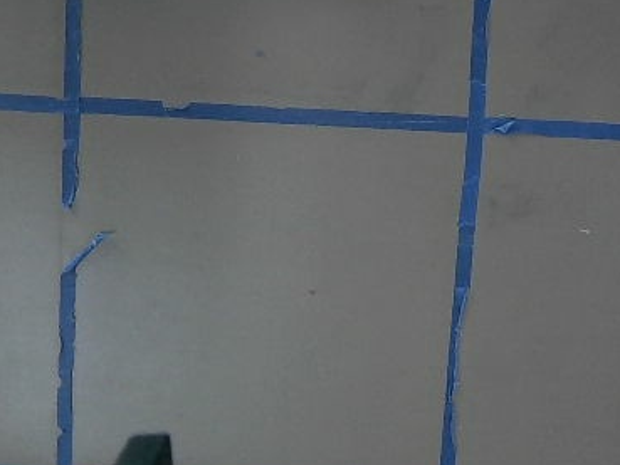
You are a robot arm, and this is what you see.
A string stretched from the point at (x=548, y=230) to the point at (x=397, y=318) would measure 10.7 centimeters.
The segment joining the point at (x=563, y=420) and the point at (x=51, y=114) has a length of 36.8 centimeters.
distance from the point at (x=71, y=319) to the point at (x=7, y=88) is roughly 14.6 centimeters
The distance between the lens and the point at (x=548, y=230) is 47.3 centimeters.
